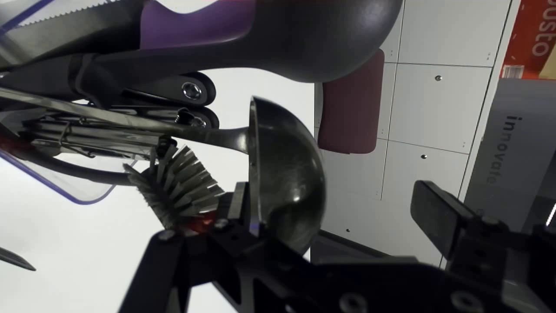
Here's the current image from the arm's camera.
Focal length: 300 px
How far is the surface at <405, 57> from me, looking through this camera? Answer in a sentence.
The z-distance from the camera to the surface at <405, 57> is 134.0 centimetres.
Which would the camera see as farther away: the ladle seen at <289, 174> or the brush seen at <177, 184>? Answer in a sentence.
Checking the ladle seen at <289, 174> against the brush seen at <177, 184>, the farther from the camera turns out to be the brush.
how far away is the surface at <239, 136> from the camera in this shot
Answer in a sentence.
Measured from the camera, the surface at <239, 136> is 18.5 centimetres away.
